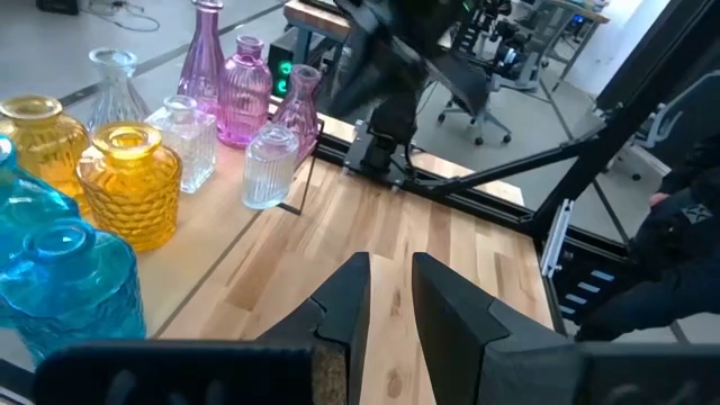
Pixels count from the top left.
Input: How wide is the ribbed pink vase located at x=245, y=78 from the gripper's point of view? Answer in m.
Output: Just about 0.06 m.
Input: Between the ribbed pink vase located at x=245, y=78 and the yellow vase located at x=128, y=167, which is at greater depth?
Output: That's the ribbed pink vase.
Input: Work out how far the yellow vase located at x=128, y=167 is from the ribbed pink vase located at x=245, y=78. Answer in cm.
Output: Straight line: 19 cm.
